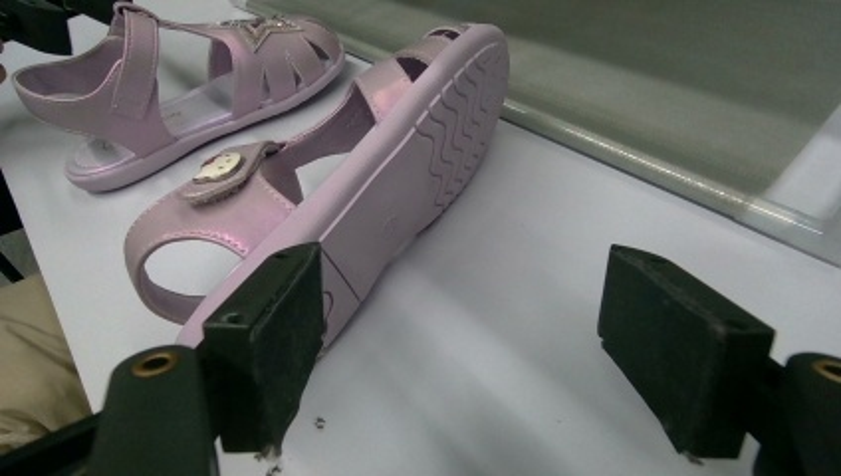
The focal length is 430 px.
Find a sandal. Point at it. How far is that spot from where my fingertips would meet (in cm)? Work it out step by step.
Where the fingertips would meet: pixel (454, 263), depth: about 11.2 cm
Sandal: pixel (409, 123), depth: about 14.1 cm
Ahead = object depth - fingertip depth = 14.1 - 11.2 = 2.9 cm
Right of the fingertips: about -1.2 cm
Down from the fingertips: about -4.4 cm
Straight-line distance = sqrt(ahead^2 + right^2 + down^2) = sqrt(2.9^2 + (-1.2)^2 + (-4.4)^2) = 5.4 cm
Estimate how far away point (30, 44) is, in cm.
22.3
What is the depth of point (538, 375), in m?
0.142
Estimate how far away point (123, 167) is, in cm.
24.4
